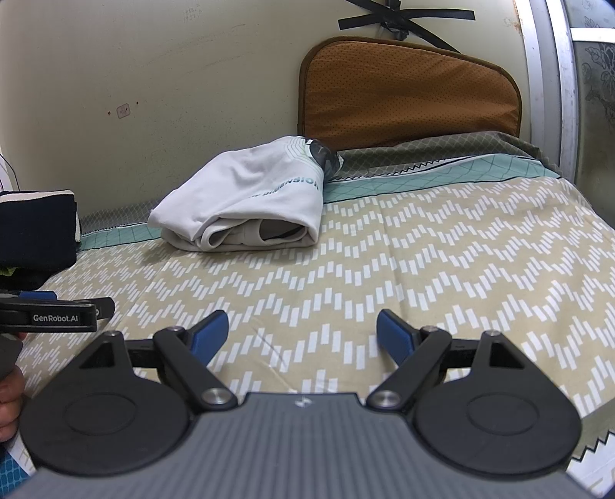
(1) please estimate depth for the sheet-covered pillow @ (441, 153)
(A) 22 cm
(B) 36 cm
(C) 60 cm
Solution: (B)
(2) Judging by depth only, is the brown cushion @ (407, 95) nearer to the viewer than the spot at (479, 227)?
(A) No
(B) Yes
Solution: (A)
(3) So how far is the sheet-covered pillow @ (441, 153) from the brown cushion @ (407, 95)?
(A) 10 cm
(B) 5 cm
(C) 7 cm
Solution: (A)
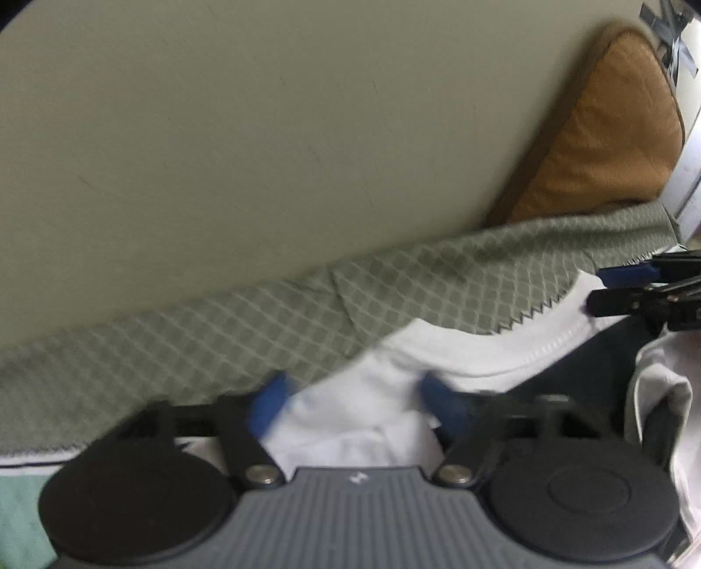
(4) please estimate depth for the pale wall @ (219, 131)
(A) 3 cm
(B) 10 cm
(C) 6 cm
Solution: (B)
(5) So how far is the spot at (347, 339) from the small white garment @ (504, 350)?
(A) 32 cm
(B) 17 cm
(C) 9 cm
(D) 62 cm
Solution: (C)
